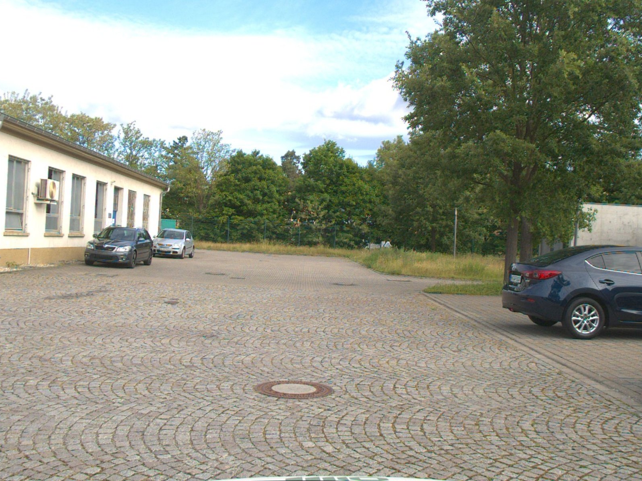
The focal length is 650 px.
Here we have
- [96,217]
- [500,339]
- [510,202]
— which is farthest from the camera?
[96,217]

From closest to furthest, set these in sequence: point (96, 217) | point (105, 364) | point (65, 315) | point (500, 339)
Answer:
point (105, 364) < point (500, 339) < point (65, 315) < point (96, 217)

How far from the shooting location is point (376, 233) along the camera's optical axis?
2631 inches

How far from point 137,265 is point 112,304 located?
13.7m

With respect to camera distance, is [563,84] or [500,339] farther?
[563,84]

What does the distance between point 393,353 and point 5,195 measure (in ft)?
49.8

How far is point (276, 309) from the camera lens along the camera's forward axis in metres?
12.7

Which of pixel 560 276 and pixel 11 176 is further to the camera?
pixel 11 176

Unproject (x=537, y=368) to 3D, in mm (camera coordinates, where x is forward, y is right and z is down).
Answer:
(7810, 2577, 1456)

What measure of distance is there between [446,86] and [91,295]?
9.93 meters

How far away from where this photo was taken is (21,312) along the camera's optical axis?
427 inches

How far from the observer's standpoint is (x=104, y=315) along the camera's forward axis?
10934 mm

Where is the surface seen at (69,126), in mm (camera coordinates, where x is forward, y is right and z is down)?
(65834, -25833, -11218)

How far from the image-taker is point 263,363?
7.64 metres

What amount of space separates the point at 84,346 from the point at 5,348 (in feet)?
3.03

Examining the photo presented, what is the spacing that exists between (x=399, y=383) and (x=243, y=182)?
62860 millimetres

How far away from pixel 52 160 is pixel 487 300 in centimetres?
1562

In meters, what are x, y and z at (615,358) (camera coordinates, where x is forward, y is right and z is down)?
(8.56, 3.83, 1.47)

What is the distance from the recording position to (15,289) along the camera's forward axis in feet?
46.6

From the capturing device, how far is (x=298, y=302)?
1425cm

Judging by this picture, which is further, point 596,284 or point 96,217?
point 96,217

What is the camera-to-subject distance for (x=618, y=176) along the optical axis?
1695 centimetres

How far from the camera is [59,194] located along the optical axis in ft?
72.5
